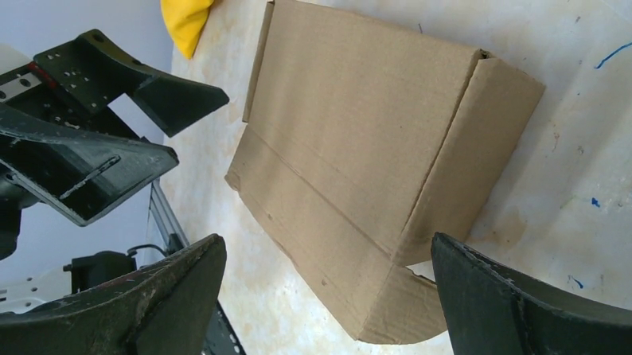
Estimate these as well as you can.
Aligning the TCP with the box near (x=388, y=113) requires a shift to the right.
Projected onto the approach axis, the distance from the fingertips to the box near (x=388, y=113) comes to 0.05 m.
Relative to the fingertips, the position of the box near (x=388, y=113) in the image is higher.
